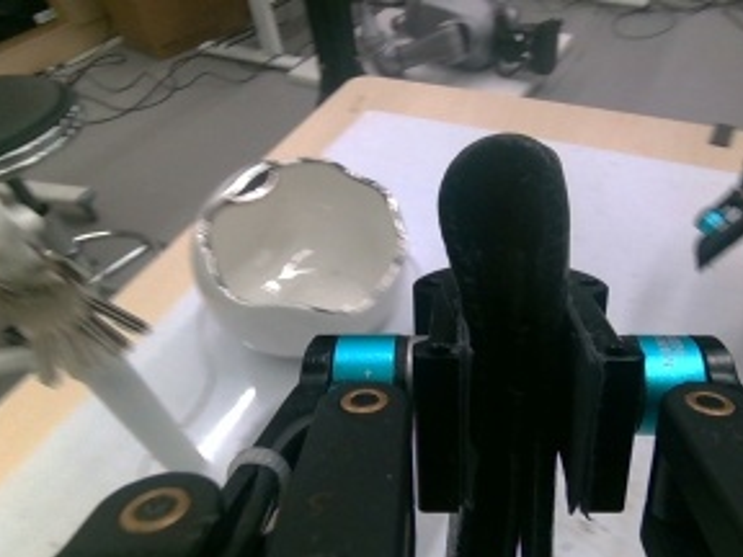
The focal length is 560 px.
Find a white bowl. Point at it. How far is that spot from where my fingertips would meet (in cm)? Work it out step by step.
Where the fingertips would meet: at (504, 346), depth ≈ 11.4 cm
White bowl: at (297, 248), depth ≈ 39.4 cm
Forward = object depth - fingertip depth = 39.4 - 11.4 = 28.0 cm
Right of the fingertips ≈ -12.2 cm
Down from the fingertips ≈ -5.0 cm
Straight-line distance = √(forward² + right² + down²) = √(28.0² + (-12.2)² + (-5.0)²) = 30.9 cm
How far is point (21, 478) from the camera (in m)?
0.344
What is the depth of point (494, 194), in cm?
8.6
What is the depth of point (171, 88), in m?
2.093
